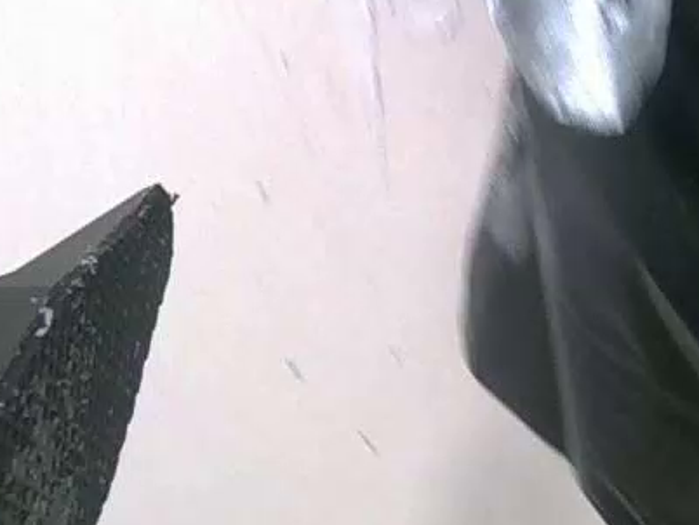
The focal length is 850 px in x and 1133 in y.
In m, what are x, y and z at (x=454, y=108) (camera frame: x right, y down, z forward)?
(0.034, -0.037, 0.269)

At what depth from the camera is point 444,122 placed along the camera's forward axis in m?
0.274

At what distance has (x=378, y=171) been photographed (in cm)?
30.2

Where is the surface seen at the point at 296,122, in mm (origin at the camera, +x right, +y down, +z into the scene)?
(-19, -39, 315)

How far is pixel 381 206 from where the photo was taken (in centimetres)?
30.8

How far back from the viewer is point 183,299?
41.0 cm

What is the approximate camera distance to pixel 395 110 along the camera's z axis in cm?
28.4

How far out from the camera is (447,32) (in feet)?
0.842

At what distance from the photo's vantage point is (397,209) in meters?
0.305

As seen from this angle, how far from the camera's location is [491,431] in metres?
0.327

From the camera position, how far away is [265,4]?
298 mm
